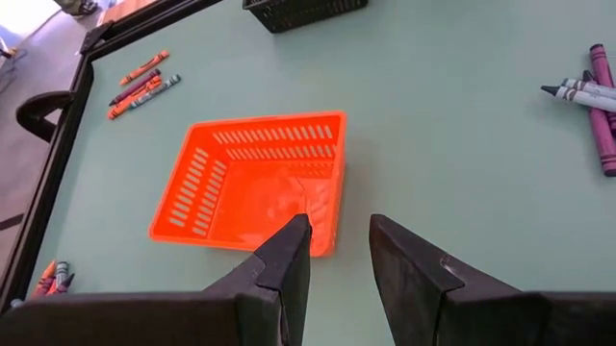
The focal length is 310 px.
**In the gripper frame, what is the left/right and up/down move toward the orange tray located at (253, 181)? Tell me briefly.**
You'd move 6.7 centimeters left and 5.3 centimeters down.

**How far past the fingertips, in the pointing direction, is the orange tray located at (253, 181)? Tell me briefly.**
About 19.1 centimeters.

